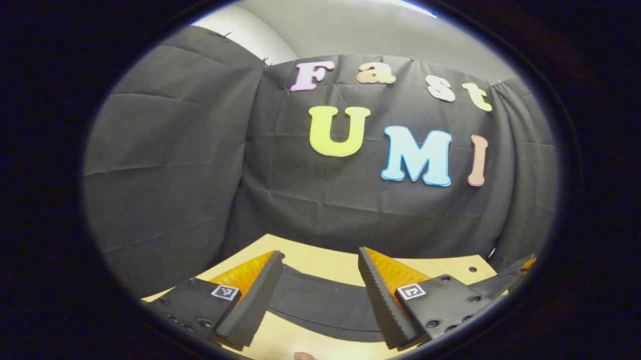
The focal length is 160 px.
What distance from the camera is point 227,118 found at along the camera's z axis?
37.80 inches

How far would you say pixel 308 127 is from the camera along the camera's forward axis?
95.7cm

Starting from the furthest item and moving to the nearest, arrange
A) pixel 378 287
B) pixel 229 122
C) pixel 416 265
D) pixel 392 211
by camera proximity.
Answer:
1. pixel 229 122
2. pixel 392 211
3. pixel 416 265
4. pixel 378 287

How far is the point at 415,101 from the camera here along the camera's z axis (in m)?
0.709

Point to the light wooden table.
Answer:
[451, 265]

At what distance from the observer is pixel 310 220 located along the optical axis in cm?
95.2

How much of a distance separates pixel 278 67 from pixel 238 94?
1.592 ft

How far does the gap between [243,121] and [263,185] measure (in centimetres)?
63.4

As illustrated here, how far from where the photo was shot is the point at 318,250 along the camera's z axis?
0.712m

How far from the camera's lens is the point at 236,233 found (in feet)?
4.019

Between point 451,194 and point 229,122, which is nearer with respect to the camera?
point 451,194

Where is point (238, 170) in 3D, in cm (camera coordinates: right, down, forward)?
(-67.2, -10.6, 117.7)

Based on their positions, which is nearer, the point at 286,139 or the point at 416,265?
the point at 416,265

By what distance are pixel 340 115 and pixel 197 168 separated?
3.290 ft

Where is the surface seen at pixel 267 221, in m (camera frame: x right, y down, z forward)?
(-0.394, 0.335, 1.089)

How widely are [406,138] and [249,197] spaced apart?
3.870 feet

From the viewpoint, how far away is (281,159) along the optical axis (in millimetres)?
1034

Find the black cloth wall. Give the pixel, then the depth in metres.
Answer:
[200, 175], 0.853 metres

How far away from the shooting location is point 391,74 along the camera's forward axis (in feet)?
2.456
